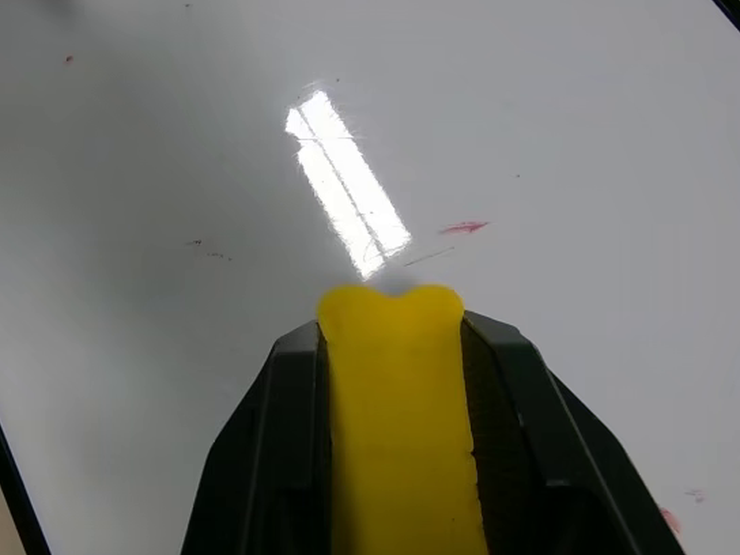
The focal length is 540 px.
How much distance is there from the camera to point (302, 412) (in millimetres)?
69

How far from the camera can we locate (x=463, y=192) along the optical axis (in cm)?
13.0

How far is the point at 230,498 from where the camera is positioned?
0.06m

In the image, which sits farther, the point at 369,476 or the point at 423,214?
the point at 423,214

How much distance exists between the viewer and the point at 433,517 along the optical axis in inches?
3.12

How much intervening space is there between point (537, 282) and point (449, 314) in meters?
0.04

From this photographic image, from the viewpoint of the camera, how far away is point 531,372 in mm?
76

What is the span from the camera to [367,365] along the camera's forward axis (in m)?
0.09

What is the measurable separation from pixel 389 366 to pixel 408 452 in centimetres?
1.4

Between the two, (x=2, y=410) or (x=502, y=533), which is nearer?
(x=502, y=533)

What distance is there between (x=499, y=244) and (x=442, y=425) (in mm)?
55

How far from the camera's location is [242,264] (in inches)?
4.77

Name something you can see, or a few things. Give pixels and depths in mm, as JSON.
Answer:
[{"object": "yellow eraser", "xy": [397, 426], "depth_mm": 85}]

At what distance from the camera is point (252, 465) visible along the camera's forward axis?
6.2 cm

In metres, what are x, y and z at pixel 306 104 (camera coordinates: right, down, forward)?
(-0.016, -0.043, 0.132)

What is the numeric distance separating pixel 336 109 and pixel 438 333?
67 millimetres

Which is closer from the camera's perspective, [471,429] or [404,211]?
[471,429]

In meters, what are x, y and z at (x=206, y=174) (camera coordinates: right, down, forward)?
(-0.039, -0.024, 0.126)
